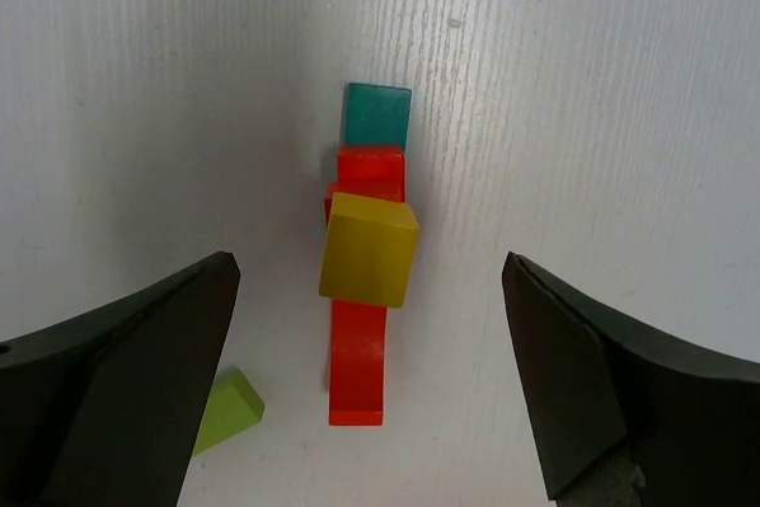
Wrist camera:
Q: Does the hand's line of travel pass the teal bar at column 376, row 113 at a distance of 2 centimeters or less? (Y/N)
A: Y.
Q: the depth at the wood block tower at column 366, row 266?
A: 14 centimeters.
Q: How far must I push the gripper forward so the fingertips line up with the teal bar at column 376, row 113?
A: 8 centimeters.
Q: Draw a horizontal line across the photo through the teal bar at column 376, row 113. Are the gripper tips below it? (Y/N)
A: Y.
